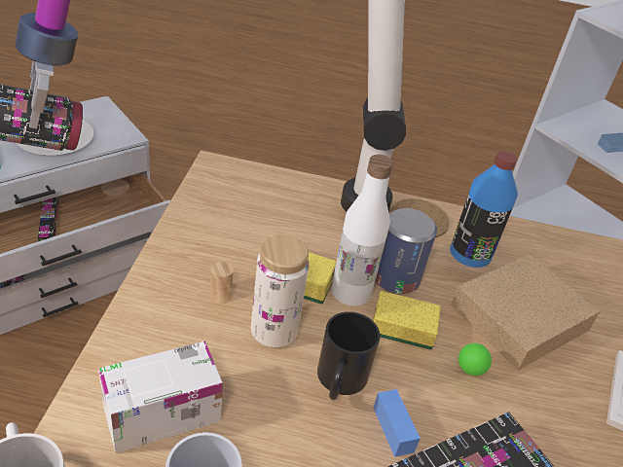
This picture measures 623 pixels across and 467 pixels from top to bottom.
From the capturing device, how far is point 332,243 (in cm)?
105.5

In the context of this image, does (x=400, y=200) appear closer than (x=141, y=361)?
No

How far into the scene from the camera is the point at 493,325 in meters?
0.918

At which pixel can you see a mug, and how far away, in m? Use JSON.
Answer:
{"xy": [346, 362], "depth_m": 0.788}

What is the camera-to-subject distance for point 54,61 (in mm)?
968

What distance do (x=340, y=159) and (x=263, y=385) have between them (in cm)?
217.9

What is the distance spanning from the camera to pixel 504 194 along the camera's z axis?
3.178ft

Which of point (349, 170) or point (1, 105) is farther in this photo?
point (349, 170)

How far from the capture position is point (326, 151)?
297.5 centimetres

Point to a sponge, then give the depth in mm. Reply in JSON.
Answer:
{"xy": [407, 320], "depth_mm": 901}

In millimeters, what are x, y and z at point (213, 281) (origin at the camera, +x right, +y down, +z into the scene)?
(-133, 65, 907)

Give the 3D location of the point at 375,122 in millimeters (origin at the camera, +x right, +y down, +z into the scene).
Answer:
(95, -166, 993)

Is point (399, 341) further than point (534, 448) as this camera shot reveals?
Yes

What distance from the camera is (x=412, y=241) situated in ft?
3.006

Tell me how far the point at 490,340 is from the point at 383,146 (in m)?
0.327

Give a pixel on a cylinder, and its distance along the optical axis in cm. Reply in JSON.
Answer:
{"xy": [221, 282], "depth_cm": 90.3}

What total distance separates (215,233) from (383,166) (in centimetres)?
33.2

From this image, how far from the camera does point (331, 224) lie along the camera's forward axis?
1.092 m

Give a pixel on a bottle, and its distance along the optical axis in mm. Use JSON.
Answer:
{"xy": [363, 236], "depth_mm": 874}

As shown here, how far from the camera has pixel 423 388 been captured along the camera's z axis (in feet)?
2.826

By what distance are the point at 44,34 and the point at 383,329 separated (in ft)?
2.058
